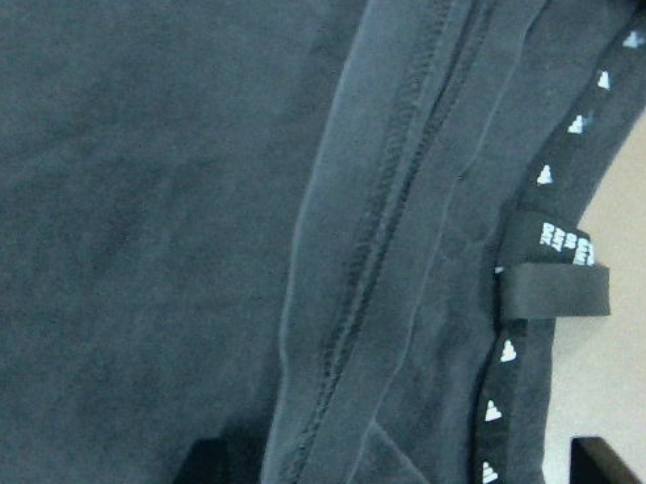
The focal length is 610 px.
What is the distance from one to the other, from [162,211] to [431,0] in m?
0.100

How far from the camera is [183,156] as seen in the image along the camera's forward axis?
164 mm

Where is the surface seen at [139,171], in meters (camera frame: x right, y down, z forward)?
(-0.048, -0.019, 0.161)

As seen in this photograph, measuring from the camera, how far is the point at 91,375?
149 millimetres

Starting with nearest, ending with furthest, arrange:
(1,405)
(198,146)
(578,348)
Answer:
(1,405)
(198,146)
(578,348)

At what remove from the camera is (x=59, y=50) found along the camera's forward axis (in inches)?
6.21

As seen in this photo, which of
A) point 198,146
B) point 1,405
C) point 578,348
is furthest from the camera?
point 578,348

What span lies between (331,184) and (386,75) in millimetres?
37

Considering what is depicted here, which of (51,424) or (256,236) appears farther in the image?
(256,236)

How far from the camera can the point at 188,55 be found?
16.7 centimetres

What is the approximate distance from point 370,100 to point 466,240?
2.03 inches

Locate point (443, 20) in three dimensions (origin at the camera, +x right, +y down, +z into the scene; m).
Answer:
(0.036, -0.066, 0.178)

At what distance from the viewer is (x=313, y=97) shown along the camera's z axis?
177 mm

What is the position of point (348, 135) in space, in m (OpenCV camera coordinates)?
(0.007, -0.031, 0.173)

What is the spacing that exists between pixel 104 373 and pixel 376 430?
7.3 cm

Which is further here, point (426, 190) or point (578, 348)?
point (578, 348)

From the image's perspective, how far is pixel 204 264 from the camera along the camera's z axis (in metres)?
0.160

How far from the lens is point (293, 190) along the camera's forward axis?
17.1 centimetres

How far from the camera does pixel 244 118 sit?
17.0cm

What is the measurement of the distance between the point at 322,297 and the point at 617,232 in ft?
0.399

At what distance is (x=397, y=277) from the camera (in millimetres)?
170

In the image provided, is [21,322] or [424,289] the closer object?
[21,322]

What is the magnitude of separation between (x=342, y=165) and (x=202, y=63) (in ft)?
0.156
